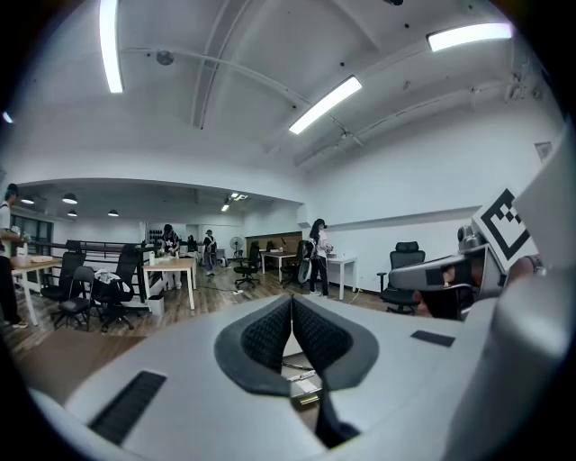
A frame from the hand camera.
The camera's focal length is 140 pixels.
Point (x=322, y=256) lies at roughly 2.39 metres from the camera.
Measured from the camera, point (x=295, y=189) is 3.27 metres away.
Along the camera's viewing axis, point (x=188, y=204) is 4.82 metres out.
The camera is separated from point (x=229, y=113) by 1.90 metres.
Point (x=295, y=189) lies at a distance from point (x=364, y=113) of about 2.17 metres.
